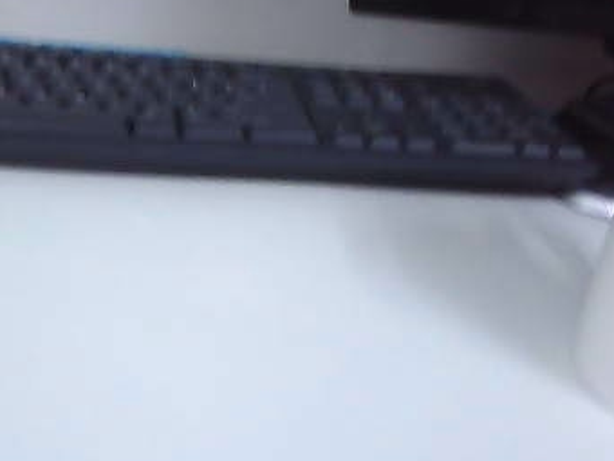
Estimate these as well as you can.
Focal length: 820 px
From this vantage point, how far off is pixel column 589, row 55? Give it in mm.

approximately 629 millimetres

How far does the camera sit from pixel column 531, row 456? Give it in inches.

approximately 10.7 inches

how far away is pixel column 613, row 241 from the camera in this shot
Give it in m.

approximately 0.316 metres

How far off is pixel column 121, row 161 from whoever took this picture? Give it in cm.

approximately 38.0 centimetres

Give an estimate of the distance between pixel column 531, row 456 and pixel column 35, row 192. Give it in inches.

approximately 8.9 inches

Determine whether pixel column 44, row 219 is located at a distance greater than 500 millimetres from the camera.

no

